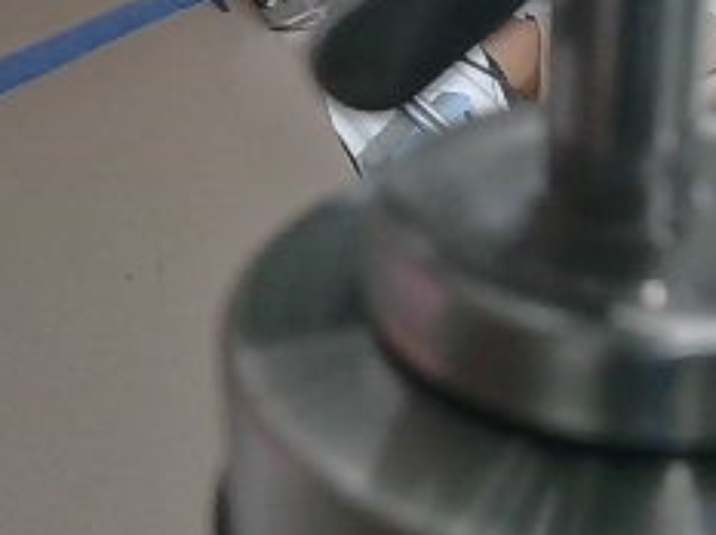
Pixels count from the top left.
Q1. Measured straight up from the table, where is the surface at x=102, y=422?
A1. It's 0.0in up.

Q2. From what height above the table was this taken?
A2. It's 9.5in up.

